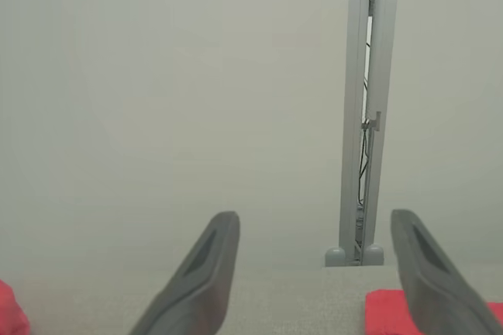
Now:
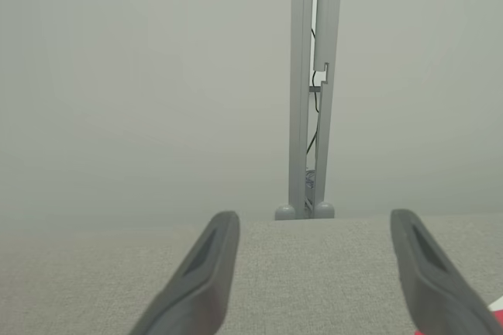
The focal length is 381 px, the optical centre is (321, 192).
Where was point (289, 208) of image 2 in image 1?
[339, 251]
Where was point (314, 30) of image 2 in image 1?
[366, 82]
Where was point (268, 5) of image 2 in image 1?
[325, 60]
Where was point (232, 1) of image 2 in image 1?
[291, 58]
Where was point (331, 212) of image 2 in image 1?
[380, 255]
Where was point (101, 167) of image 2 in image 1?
[165, 209]
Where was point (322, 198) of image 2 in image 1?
[371, 241]
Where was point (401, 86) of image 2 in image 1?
[451, 132]
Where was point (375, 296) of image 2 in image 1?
out of view
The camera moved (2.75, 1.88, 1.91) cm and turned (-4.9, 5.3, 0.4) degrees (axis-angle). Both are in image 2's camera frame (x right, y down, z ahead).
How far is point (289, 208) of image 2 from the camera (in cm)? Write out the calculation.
Same point in image 1: (339, 251)
Lens distortion: small
Corrected for the turn = (339, 251) rotated by (4.9, -5.3, -0.4) degrees = (304, 218)
Shift in x = 304 − 289 = 15 px
Pixels from centre = 304 − 321 = -17 px
Depth = (focal length × move right − pixels from centre × move ahead) / shift = (381 × 2.75 − (-17) × 1.91) / 15 = (1047.75 − (-32.47)) / 15 = 1080.22 / 15 = 72.0 cm
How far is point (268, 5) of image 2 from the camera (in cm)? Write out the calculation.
Same point in image 1: (325, 60)
Lens distortion: small
Corrected for the turn = (325, 60) rotated by (4.9, -5.3, -0.4) degrees = (288, 22)
Shift in x = 288 − 268 = 20 px
Pixels from centre = 288 − 321 = -33 px
Depth = (focal length × move right − pixels from centre × move ahead) / shift = (381 × 2.75 − (-33) × 1.91) / 20 = (1047.75 − (-63.03)) / 20 = 1110.78 / 20 = 55.5 cm
